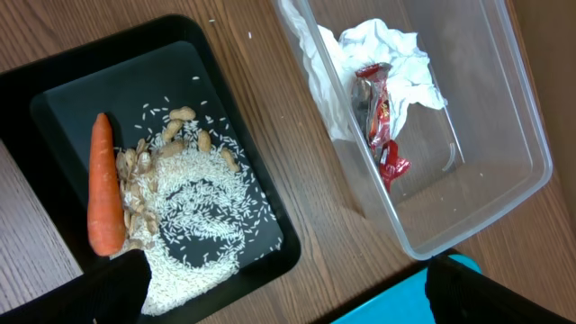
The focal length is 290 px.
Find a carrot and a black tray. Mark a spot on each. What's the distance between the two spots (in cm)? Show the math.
Carrot: at (106, 229), depth ≈ 26.8 cm
Black tray: at (50, 162), depth ≈ 27.4 cm
Gap across the image ≈ 8.4 cm
Depth gap = 27.4 - 26.8 = 0.6 cm
Straight-line distance = √(gap across the image² + depth gap²) = √(8.4² + 0.6²) = 8.4 cm
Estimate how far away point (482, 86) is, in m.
0.327
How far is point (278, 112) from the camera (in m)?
0.328
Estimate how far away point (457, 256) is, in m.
0.392
